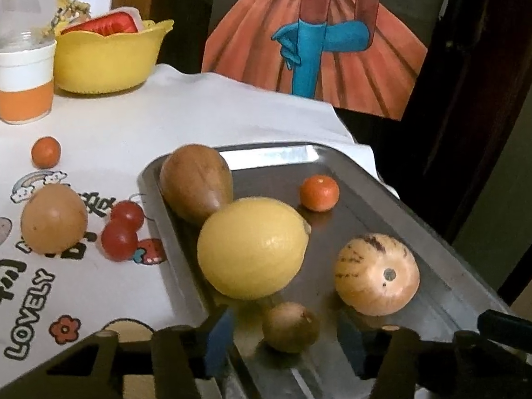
1. Always grabbing the rightmost remaining item in view, which of the pear or the small orange at (45, 151) gets picked second?
the small orange
2. Is the tangerine at (318, 193)'s pixel column index in the image higher than the pear's?
yes
3. Suppose the picture is drawn on a screen starting at its bottom row. Which shows up first, the lemon or the small orange at (45, 151)?
the lemon
4. If the camera pans right, does the tan fruit at (53, 218) leave the frame later or earlier than whatever is at the centre right now?
earlier
5. To put the speckled melon dead centre, is aiming the camera a bit more to the right the correct fix?
yes
6. Which way should I push the speckled melon to get it farther from the small orange at (45, 151): left or right, from the camera's view?
right
